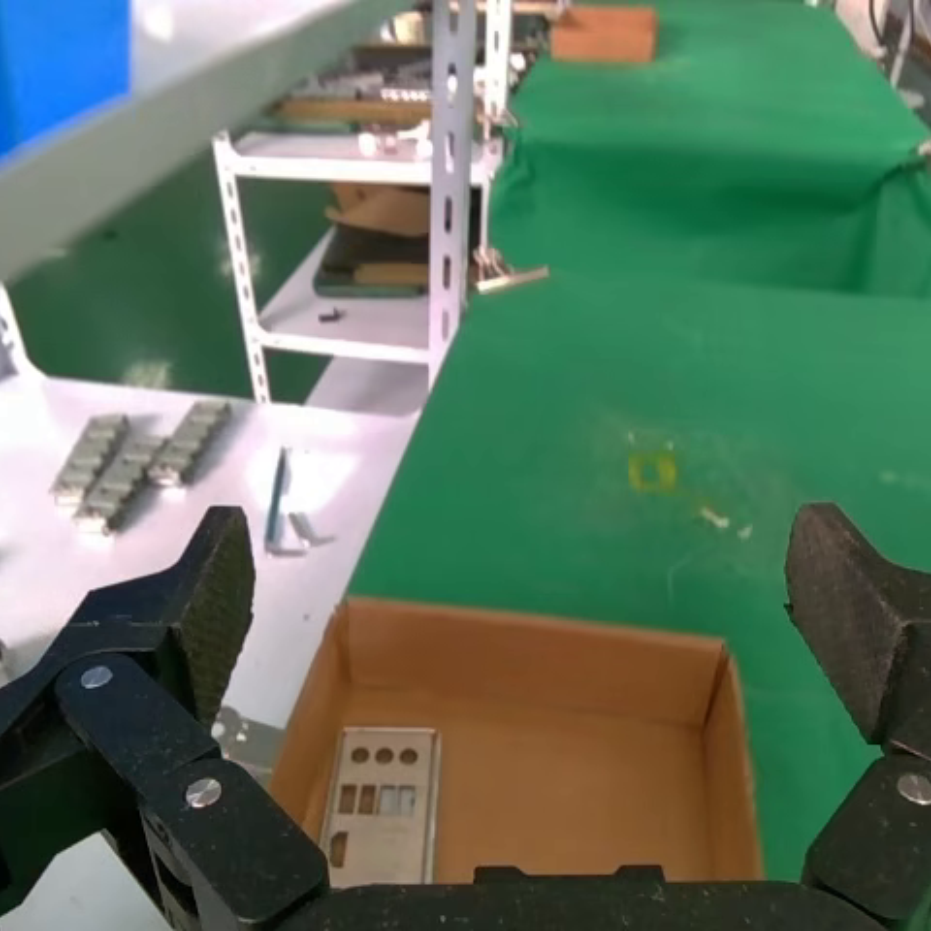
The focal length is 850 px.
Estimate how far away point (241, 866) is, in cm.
7.6
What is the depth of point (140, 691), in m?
0.101
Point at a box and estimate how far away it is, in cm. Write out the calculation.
Position in the image: (619, 43)
Edge pixels: (551, 34), (656, 34)
Size in the image = 656 − 551 = 105 px
True size ≈ 19.9 cm
Depth = focal length × true size / size in the image = 850 × 19.9 / 105 = 161.1 cm
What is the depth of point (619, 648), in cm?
37.6
